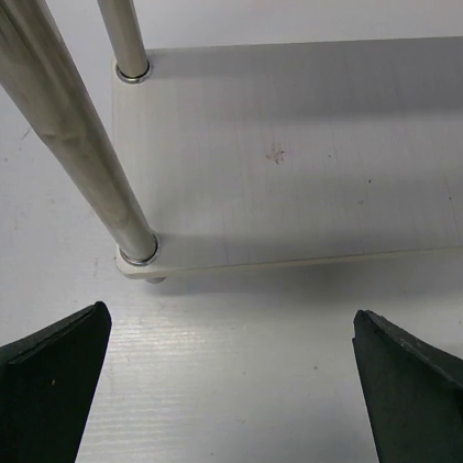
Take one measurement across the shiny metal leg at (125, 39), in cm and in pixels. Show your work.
True size ≈ 2.3 cm
Opposite edges: (111, 43), (141, 35)
Size in pixels = √((141 − 111)² + (43 − 35)²) = 31 px
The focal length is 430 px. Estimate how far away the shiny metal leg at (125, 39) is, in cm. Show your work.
Depth = focal length × true size ÷ size in pixels = 430 × 2.3 ÷ 31 = 31.9 cm
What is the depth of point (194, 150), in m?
0.343
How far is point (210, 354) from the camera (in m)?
0.367
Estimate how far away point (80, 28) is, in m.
0.442
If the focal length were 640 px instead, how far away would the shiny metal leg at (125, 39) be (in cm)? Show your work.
Depth = focal length × true size ÷ size in pixels = 640 × 2.3 ÷ 31 = 47.5 cm
